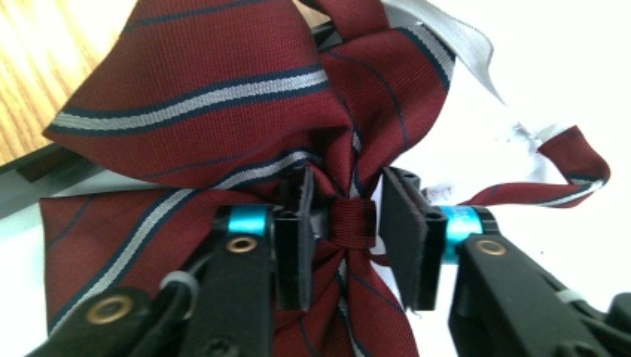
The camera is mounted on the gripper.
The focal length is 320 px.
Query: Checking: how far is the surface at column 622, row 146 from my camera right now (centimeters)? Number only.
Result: 13.1
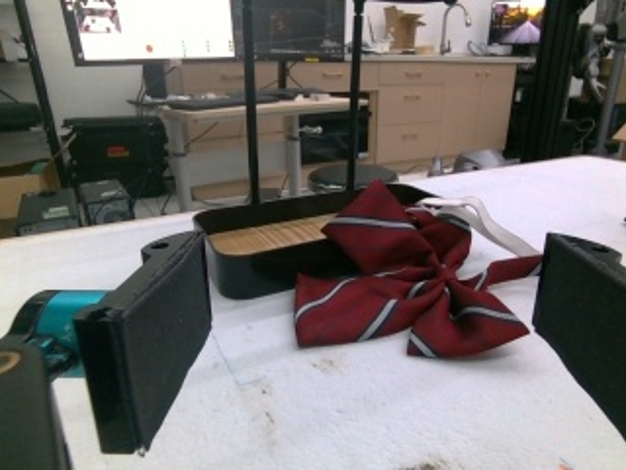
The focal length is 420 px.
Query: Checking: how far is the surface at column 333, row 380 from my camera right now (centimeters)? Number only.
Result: 19.3
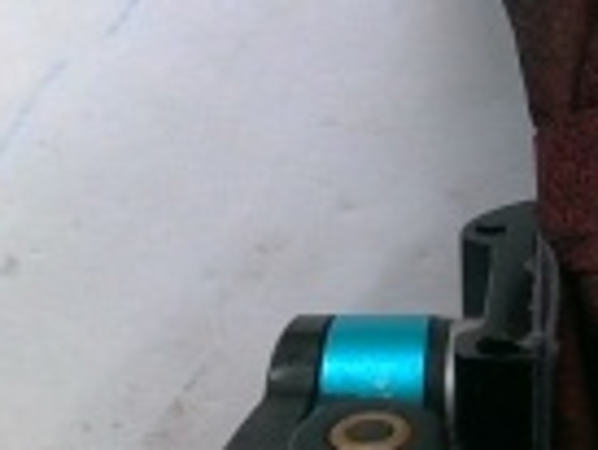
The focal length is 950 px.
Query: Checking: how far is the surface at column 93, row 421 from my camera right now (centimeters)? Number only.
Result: 12.1
